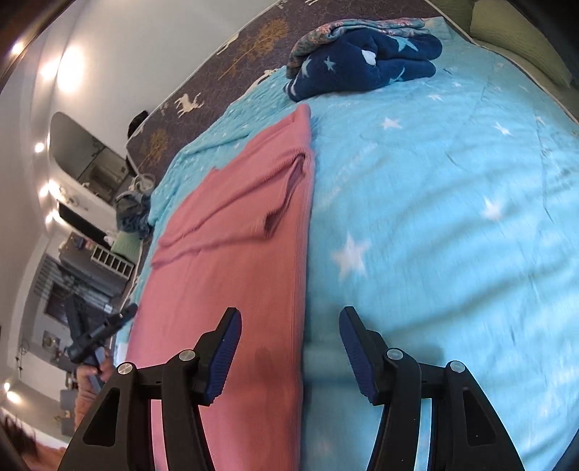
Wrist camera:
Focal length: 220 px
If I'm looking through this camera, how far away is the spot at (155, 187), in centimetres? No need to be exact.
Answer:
119 centimetres.
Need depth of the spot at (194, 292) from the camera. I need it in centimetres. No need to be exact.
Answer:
23 centimetres.
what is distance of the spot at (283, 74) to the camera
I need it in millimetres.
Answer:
599 millimetres.
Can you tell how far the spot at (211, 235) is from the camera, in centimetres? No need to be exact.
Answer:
26 centimetres.
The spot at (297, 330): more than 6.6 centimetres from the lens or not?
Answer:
Yep.
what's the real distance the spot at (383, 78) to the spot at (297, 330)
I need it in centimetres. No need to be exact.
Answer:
34 centimetres.
